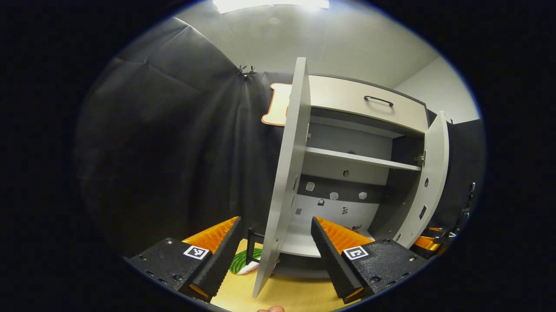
which of the tall grey shoe cabinet at <369, 104> and the surface at <387, 173> does the camera see from farther away -> the surface at <387, 173>
Estimate depth: the white bottom shelf at <299, 242>. Answer in centimeters. -> 48.9 cm
What's the z-distance of the surface at <333, 217> from the camera? Answer in centimeters. -> 61.2 cm
